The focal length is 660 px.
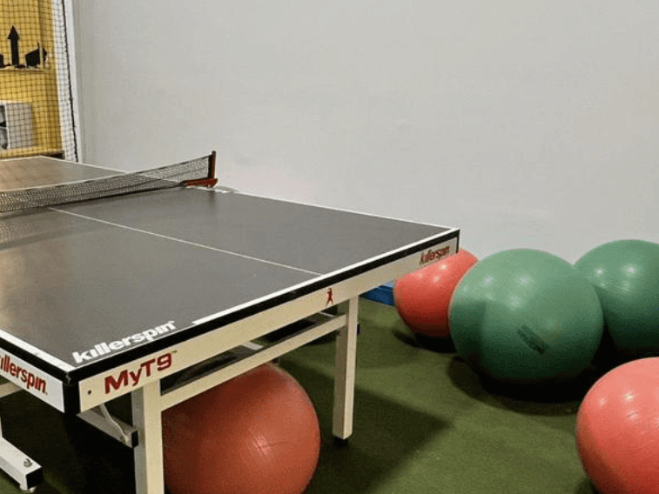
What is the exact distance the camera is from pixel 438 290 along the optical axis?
3.28 meters

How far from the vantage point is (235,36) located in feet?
15.0

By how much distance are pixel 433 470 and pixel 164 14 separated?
3.99 meters

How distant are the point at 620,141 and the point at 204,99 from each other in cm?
285

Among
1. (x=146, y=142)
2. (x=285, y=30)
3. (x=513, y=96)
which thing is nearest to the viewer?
(x=513, y=96)

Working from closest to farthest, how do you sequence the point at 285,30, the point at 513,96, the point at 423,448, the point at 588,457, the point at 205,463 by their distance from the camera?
the point at 205,463, the point at 588,457, the point at 423,448, the point at 513,96, the point at 285,30

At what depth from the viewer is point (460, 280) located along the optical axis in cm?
307

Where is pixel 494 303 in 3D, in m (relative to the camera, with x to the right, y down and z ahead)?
(0.67, 0.23, 2.82)

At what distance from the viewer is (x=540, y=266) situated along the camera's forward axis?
9.35 ft

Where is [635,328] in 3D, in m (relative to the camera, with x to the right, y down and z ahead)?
(1.29, 0.34, 2.97)

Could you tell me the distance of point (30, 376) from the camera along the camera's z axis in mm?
1327

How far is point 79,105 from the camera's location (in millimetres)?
5839

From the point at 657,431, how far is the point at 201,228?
1583mm

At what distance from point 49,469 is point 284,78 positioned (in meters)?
2.95

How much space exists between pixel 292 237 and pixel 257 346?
456mm

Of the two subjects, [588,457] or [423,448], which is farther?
[423,448]

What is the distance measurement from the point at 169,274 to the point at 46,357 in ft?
1.97

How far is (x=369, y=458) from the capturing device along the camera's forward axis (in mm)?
2470

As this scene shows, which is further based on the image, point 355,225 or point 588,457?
point 355,225

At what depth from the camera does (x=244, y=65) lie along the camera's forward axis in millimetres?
4589

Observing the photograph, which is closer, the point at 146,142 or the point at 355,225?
the point at 355,225

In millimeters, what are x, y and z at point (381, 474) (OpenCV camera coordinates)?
(178, 800, 2380)

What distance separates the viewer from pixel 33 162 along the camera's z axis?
4109 mm
